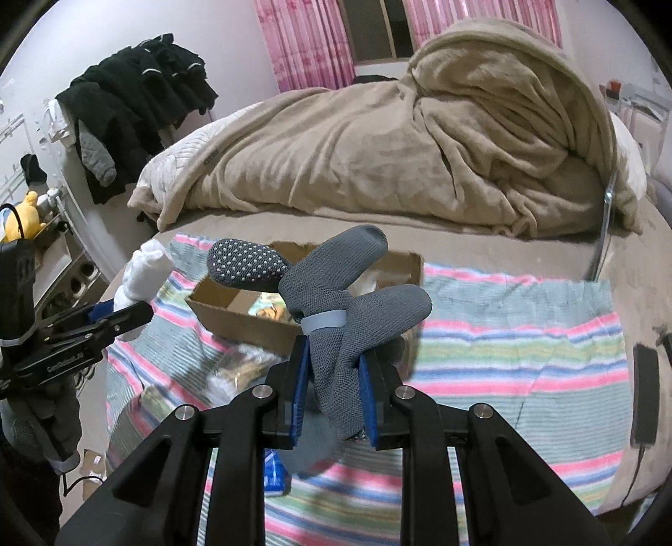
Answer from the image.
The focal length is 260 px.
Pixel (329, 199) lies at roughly 49.7 cm from the camera.
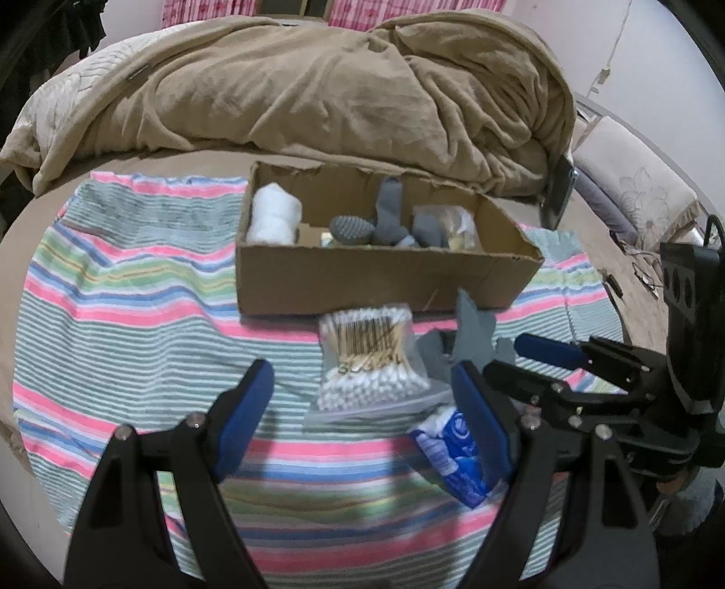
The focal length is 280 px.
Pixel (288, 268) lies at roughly 15.5 cm from the camera.
